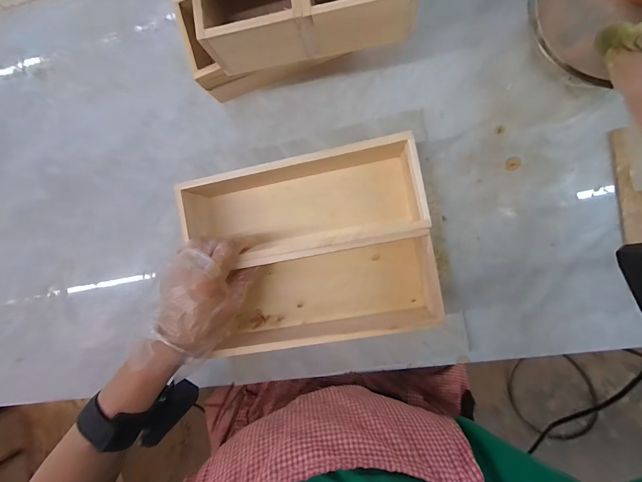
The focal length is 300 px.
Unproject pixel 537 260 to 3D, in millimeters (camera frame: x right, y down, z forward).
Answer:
(255, 23, 352)

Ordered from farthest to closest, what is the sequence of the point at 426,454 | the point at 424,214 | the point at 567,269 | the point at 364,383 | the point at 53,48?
1. the point at 53,48
2. the point at 364,383
3. the point at 567,269
4. the point at 424,214
5. the point at 426,454

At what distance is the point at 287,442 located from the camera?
0.801ft

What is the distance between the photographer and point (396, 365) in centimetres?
37.3

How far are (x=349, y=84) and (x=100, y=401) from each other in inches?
17.20

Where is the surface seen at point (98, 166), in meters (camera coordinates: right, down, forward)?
(-0.321, -0.107, 0.432)

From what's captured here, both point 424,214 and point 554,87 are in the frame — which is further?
point 554,87

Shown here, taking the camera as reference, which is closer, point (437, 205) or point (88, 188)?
point (437, 205)

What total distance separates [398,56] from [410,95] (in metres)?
0.05

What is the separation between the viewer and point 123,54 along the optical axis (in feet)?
1.38

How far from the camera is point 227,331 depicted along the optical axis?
387mm

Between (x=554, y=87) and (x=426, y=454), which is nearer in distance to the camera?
(x=426, y=454)

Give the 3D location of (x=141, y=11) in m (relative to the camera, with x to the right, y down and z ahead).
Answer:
(-0.296, -0.378, 0.494)

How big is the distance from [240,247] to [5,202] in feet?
1.35

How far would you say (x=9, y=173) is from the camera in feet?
1.47

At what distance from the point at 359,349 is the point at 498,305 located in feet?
0.57

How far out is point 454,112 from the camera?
367mm

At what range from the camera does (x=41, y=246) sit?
446 mm

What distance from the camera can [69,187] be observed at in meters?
0.44

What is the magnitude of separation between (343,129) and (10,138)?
1.637 ft

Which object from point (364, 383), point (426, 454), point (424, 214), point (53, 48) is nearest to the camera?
point (426, 454)

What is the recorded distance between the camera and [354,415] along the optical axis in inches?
10.65

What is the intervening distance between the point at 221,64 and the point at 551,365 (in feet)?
4.24
